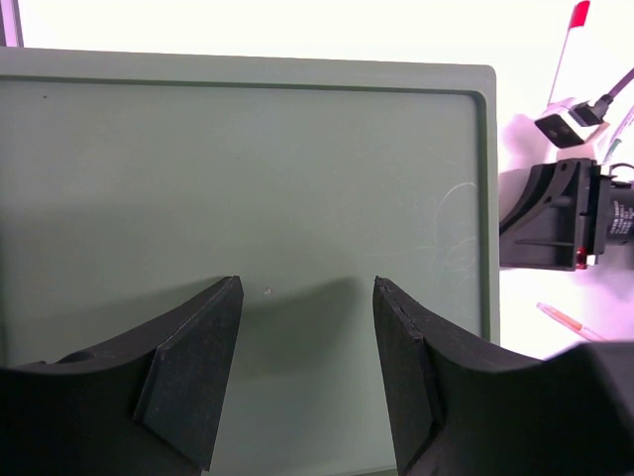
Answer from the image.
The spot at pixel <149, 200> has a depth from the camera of 6 in.
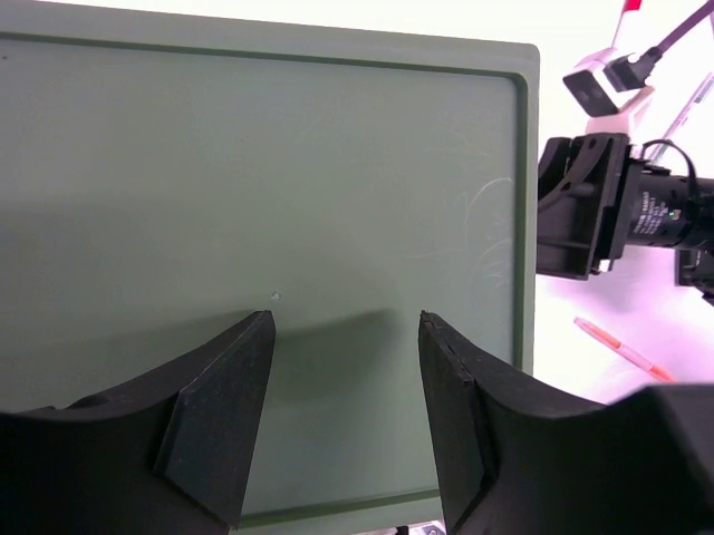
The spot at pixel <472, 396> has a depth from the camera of 3 in.
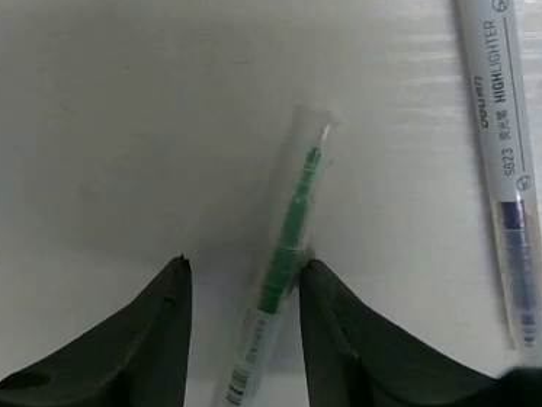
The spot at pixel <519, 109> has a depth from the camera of 5 in.
